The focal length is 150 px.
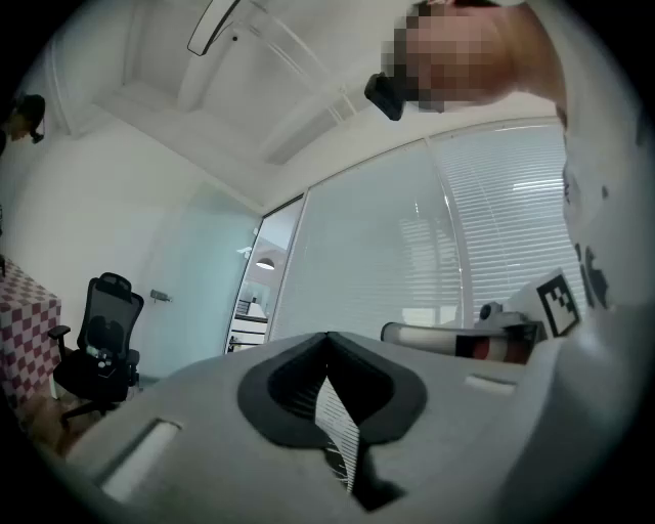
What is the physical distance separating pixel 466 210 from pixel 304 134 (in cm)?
238.1

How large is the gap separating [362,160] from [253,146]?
6.648 ft

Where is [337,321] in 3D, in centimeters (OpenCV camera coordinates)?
(5.5, 32.4, 75.9)

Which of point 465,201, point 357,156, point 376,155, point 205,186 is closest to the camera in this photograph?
point 465,201

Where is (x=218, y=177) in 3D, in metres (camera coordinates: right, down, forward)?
(-1.391, -1.051, 1.627)

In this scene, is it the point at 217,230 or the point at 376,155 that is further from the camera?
the point at 217,230

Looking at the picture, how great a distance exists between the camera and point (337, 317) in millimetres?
768

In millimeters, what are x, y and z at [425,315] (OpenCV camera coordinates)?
(389, 225, 530)

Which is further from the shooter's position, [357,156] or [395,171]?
[357,156]

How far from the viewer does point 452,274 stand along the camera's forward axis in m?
0.515

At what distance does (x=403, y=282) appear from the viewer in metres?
0.635

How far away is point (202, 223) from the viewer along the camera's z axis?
4.751 ft

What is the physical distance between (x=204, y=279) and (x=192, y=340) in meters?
0.683

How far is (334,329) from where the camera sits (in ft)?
2.469

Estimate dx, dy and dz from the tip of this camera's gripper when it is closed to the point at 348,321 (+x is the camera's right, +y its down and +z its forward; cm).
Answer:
(10.0, 25.6, 61.3)

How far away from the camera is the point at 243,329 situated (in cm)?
199.8

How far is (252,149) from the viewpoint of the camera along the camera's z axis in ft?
6.682

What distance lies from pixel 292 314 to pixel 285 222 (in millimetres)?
1479

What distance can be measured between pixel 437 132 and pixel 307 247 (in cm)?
125.2

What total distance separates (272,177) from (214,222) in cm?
129.6

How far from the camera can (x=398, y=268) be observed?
0.673m

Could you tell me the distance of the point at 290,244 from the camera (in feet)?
4.229

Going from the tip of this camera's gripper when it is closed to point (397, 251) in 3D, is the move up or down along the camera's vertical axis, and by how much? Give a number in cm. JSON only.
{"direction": "up", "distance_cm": 9.0}

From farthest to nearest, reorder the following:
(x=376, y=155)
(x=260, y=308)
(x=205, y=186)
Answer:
(x=260, y=308) → (x=205, y=186) → (x=376, y=155)

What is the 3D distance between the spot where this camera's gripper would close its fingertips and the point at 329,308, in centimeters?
74.5

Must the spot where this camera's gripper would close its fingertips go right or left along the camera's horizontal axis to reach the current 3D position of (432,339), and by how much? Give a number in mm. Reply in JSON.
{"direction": "right", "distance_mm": 76}

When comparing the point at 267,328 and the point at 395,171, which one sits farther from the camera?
the point at 267,328
